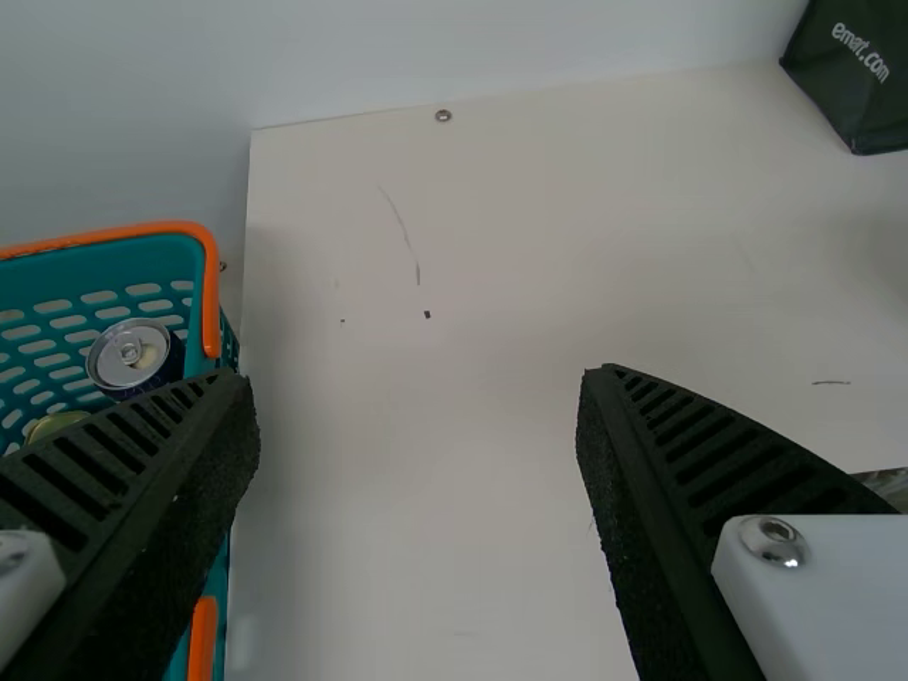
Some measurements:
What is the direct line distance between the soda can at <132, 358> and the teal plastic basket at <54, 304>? 11 cm
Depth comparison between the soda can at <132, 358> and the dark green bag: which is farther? The dark green bag
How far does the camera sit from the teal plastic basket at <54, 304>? 41 cm
